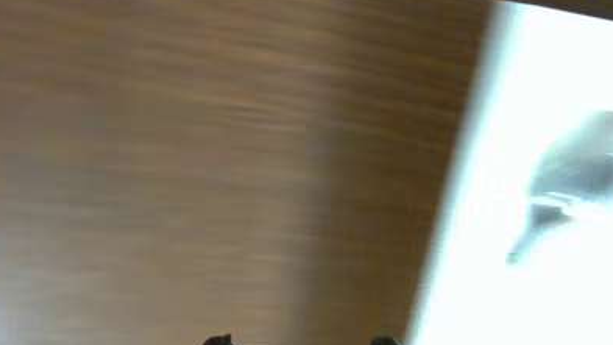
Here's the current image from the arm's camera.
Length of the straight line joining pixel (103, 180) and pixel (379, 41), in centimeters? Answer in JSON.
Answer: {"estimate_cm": 11.7}
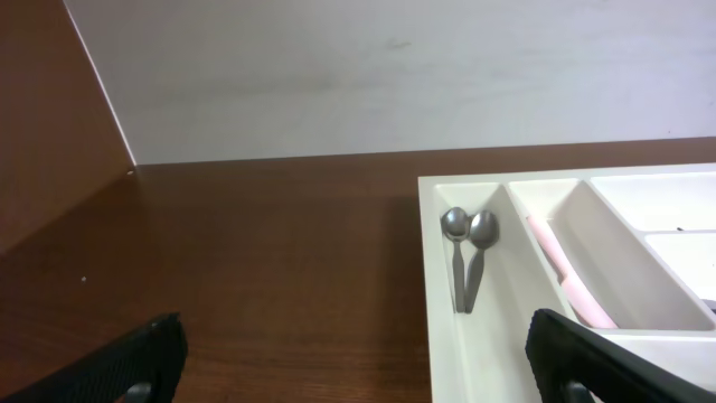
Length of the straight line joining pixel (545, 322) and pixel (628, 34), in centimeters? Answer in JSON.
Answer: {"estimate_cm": 58.1}
